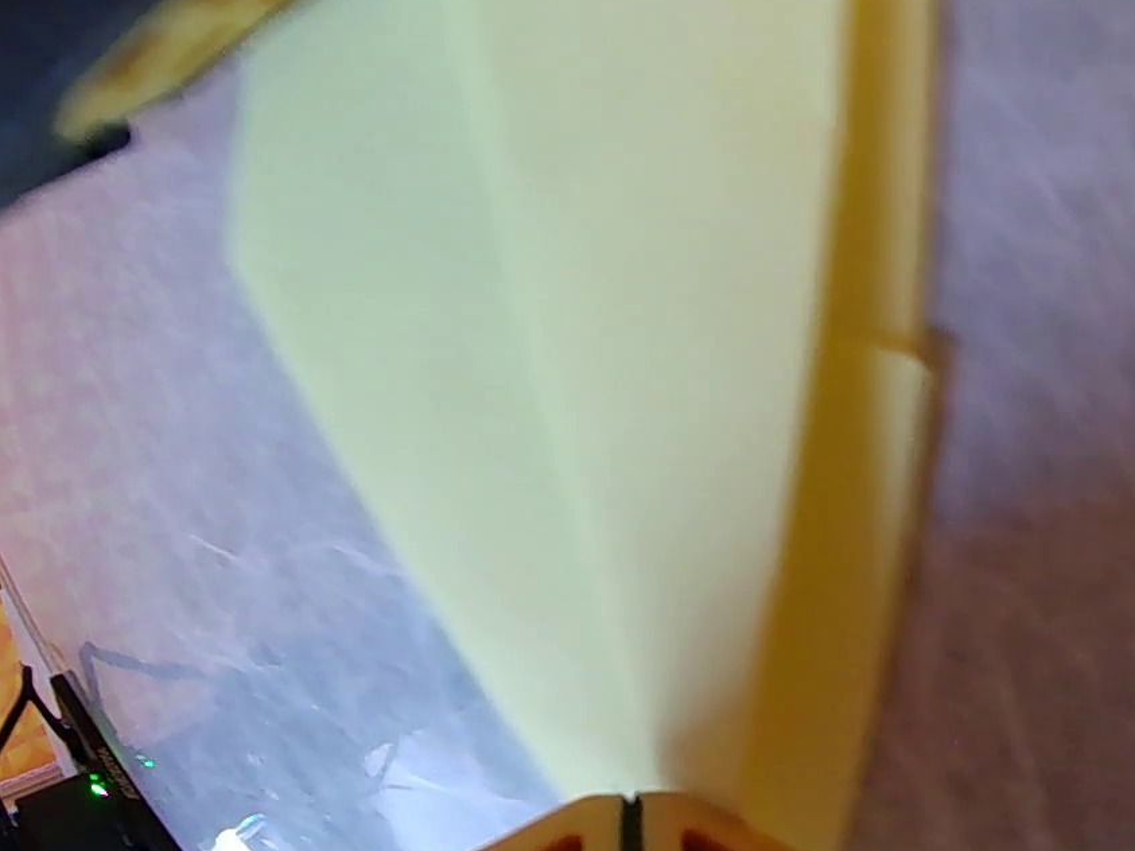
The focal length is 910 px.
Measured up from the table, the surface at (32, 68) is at 5.1cm.
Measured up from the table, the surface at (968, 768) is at 0.0cm.
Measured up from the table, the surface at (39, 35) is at 5.0cm.
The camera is 6.7cm above the table.
